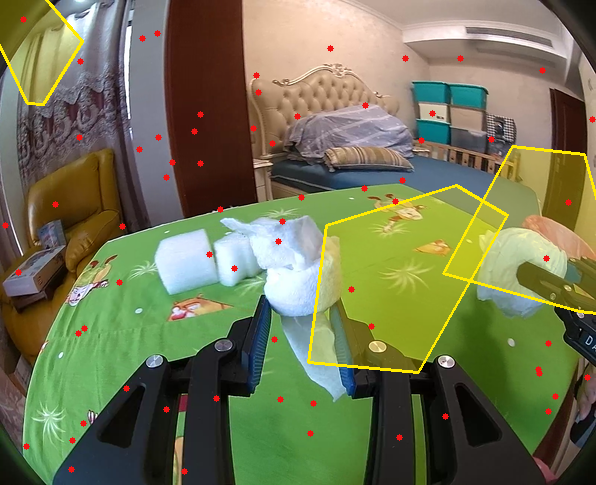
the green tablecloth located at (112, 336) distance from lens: 18 cm
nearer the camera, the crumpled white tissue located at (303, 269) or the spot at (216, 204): The crumpled white tissue located at (303, 269)
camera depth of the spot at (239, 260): 25 cm
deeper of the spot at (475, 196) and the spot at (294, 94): The spot at (294, 94)
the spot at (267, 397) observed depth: 14 cm
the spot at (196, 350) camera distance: 18 cm
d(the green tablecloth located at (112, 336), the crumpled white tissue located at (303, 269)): 25 cm
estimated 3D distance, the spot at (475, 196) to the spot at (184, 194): 130 cm
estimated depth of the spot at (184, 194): 67 cm
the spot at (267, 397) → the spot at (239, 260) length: 15 cm
